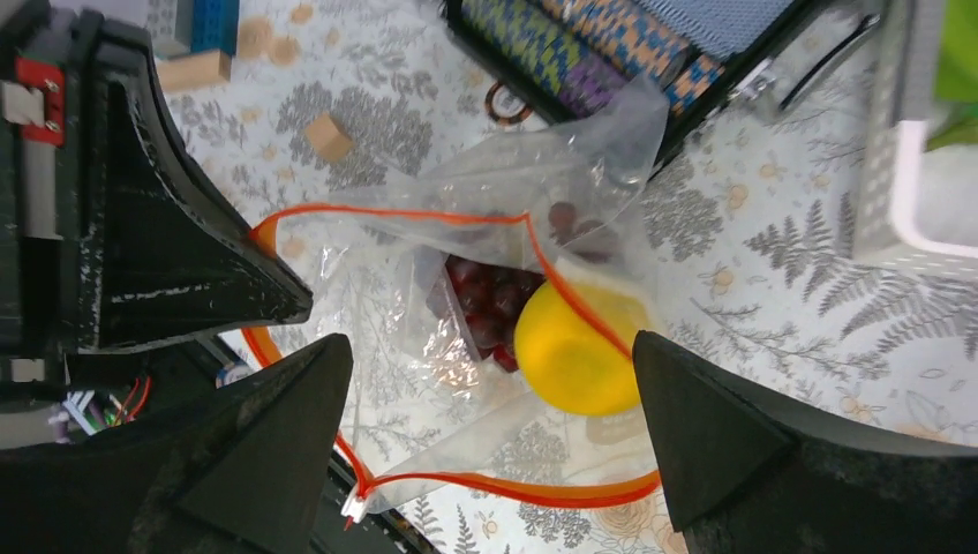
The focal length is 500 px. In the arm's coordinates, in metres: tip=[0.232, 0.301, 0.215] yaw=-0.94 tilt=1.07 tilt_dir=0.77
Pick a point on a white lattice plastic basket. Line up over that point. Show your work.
White lattice plastic basket: at (915, 231)
Where the gripper would land: (541, 355)
Gap right in the image ≈ 0.177 m
Gap up in the image ≈ 0.058 m
Image right, in the arm's axes = (cos(yaw), sin(yaw)) = (cos(-0.94), sin(-0.94)) = (0.590, -0.808)
Image up, in the arm's axes = (-sin(yaw), cos(yaw)) = (0.808, 0.590)
Move = gap right × image right + gap up × image up = 0.177 × (0.590, -0.808) + 0.058 × (0.808, 0.590) = (0.151, -0.109) m
New position = tip + move = (0.232, 0.301) + (0.151, -0.109) = (0.383, 0.192) m
Length of the move = √(0.151² + (-0.109)²) = 0.186 m
Lined up before moving (within 0.02 m)? 0.186 ≥ 0.02, so no
